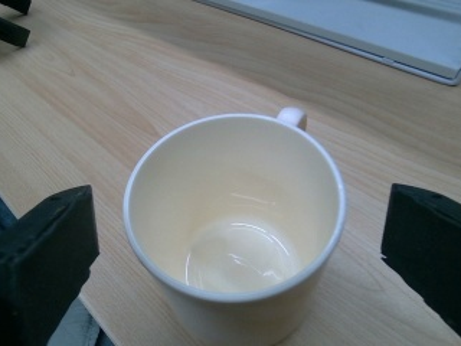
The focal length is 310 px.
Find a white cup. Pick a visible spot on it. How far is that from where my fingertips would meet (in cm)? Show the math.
Where the fingertips would meet: pixel (236, 191), depth ≈ 11.2 cm
White cup: pixel (234, 208), depth ≈ 18.7 cm
Ahead = object depth - fingertip depth = 18.7 - 11.2 = 7.5 cm
Right of the fingertips ≈ 0.5 cm
Down from the fingertips ≈ 1.5 cm
Total distance = √(ahead² + right² + down²) = √(7.5² + 0.5² + 1.5²) = 7.7 cm
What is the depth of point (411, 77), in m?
0.280
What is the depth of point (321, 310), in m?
0.172
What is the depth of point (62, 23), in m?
0.411
